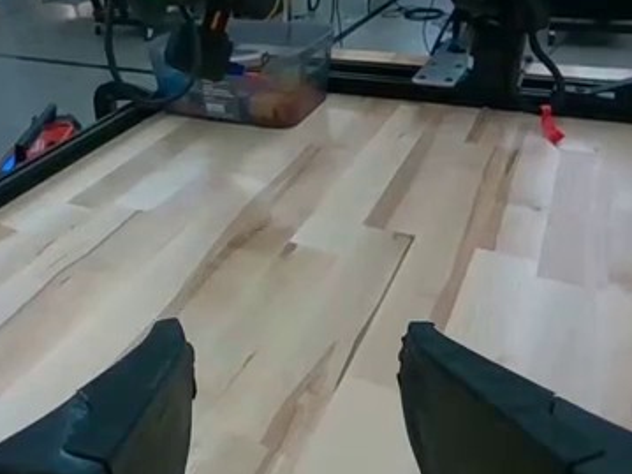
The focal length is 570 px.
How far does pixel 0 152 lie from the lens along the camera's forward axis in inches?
102.82

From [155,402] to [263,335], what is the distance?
29.0 centimetres

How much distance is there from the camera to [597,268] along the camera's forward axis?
416mm

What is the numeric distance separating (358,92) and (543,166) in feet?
0.830

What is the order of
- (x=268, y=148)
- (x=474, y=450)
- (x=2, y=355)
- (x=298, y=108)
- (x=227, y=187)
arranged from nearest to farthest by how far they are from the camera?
1. (x=474, y=450)
2. (x=2, y=355)
3. (x=227, y=187)
4. (x=268, y=148)
5. (x=298, y=108)

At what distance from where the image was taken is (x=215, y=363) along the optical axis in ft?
1.107

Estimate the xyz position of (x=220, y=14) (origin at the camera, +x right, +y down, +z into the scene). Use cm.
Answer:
(-9.0, -20.8, 53.1)

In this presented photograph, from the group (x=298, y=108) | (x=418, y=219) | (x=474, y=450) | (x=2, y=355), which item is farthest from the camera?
(x=298, y=108)

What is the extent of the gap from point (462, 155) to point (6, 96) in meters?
3.439

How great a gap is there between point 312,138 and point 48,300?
12.78 inches

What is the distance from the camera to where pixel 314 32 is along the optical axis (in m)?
0.684

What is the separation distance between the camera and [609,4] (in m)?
0.940

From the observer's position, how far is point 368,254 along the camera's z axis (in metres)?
0.433

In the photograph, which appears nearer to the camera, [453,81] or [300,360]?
[300,360]

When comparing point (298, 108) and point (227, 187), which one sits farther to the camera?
point (298, 108)

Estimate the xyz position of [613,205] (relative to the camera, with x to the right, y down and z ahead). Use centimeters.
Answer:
(23.5, -2.5, 48.6)

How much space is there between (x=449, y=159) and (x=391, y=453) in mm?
338

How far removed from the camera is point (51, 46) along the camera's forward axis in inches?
162.61

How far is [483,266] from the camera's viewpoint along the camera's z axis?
1.374 feet

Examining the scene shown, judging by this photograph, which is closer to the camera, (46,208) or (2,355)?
(2,355)

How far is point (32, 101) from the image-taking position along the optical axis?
3.179 metres

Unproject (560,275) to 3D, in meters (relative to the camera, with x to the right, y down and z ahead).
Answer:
(0.164, 0.027, 0.409)

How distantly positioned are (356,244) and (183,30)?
26.4 centimetres
